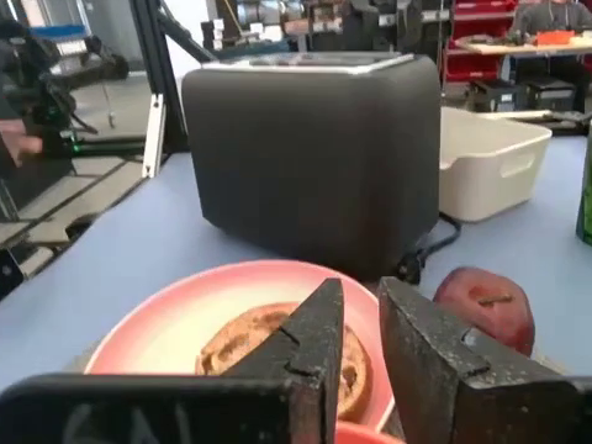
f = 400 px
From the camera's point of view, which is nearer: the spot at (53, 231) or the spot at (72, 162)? The spot at (53, 231).
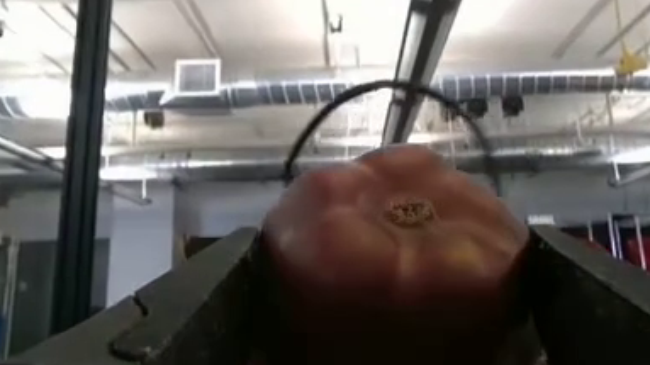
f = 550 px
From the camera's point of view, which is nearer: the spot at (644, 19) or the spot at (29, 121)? The spot at (644, 19).
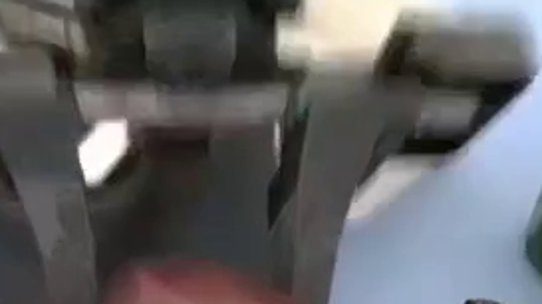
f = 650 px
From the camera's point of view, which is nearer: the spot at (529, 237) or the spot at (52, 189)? The spot at (52, 189).
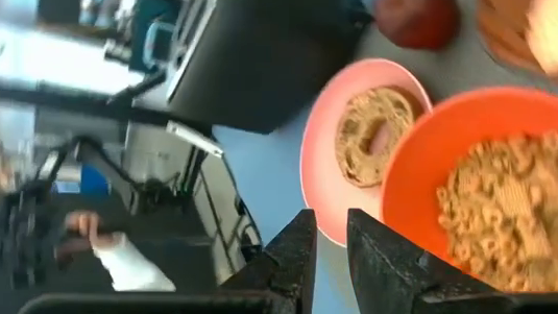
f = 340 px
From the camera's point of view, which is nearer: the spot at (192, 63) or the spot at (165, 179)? The spot at (192, 63).
